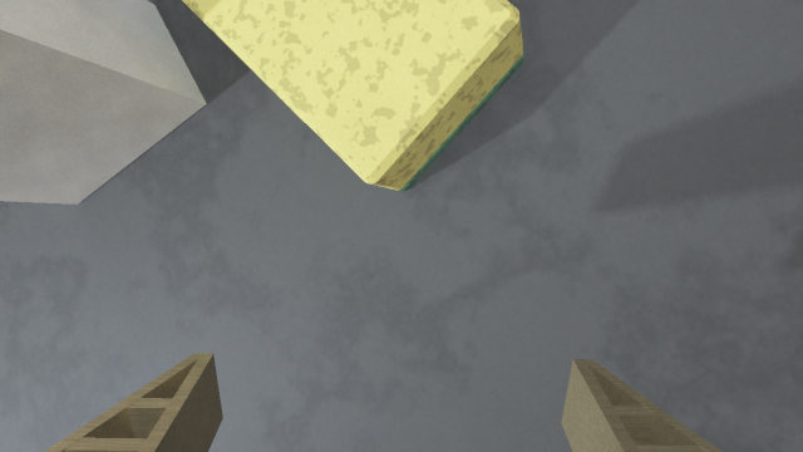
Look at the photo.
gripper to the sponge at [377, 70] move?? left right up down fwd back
left 0.004 m; up 0.057 m; forward 0.052 m

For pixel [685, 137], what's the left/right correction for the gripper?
right 0.081 m

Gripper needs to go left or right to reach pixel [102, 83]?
left

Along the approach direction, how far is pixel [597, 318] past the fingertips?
about 0.043 m

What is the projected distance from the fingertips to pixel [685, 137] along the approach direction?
about 0.056 m

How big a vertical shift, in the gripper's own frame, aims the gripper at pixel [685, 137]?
up 0.039 m

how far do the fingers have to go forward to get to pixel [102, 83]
about 0.069 m

